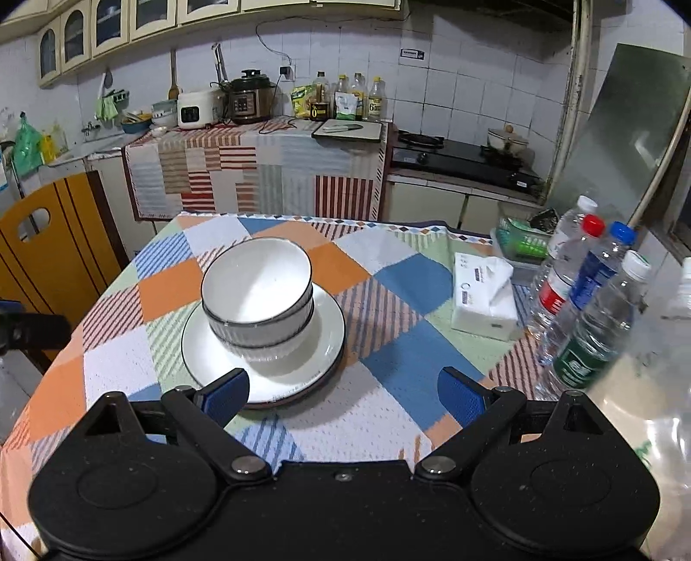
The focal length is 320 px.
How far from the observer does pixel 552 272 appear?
0.414 m

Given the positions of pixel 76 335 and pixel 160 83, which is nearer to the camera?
pixel 76 335

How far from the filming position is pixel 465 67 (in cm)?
131.6

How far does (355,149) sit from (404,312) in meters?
1.032

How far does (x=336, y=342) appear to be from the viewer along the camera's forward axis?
385mm

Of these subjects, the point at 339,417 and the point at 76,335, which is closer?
the point at 339,417

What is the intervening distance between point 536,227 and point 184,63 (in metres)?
2.018

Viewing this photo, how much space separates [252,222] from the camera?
2.253 ft

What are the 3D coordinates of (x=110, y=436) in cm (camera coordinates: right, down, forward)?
(-5.3, 3.2, 5.4)

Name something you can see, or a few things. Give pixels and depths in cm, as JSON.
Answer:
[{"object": "table", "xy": [410, 358], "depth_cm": 42.4}, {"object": "plates", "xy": [302, 371], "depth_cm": 37.2}, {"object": "bowls", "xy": [258, 293], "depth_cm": 33.2}]

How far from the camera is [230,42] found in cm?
131.4

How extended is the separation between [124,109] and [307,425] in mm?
2352

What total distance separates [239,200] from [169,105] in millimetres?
829

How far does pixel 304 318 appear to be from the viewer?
339 millimetres

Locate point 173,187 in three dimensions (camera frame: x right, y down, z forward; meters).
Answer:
(-0.897, -0.570, 1.470)

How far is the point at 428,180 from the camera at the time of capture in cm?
136.1

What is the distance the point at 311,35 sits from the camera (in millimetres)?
1287

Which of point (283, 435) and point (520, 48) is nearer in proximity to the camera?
point (283, 435)
